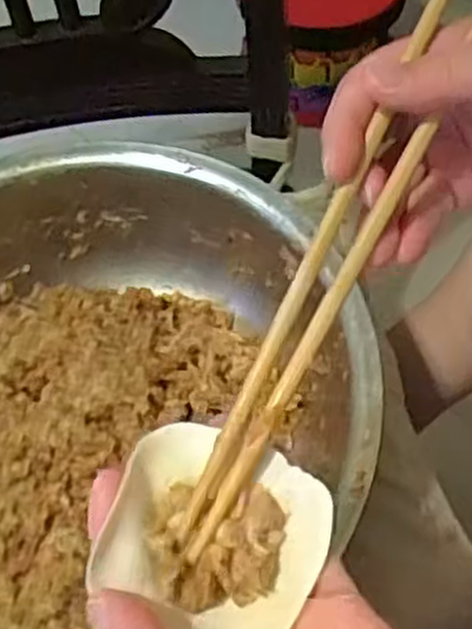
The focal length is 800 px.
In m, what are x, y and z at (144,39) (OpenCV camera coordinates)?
(-0.069, -0.210, 0.599)

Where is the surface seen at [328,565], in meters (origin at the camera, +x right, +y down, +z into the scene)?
(0.032, 0.083, 0.274)

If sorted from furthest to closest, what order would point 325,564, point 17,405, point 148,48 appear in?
1. point 148,48
2. point 17,405
3. point 325,564

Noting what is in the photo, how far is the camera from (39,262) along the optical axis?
1.928 ft

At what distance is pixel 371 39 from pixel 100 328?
29.63 inches

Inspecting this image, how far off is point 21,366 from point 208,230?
15.1cm

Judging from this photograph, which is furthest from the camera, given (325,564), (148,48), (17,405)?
(148,48)

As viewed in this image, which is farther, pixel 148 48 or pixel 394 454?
pixel 148 48

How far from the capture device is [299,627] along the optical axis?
10.42 inches

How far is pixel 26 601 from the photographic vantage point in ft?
1.600

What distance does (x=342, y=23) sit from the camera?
1.114m

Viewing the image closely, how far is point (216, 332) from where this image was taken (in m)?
0.556

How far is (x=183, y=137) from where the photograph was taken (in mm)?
685

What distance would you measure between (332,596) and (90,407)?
0.888ft

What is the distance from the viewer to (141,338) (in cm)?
53.4

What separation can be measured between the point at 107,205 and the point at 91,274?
2.47 inches

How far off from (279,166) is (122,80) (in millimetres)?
145

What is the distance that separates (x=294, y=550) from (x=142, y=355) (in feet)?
0.885

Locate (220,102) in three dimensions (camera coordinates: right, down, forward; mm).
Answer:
(-12, -174, 639)

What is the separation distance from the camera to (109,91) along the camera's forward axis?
2.062 ft

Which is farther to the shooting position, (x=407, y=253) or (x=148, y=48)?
(x=148, y=48)

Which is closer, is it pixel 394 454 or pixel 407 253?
pixel 407 253

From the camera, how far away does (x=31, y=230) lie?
569mm
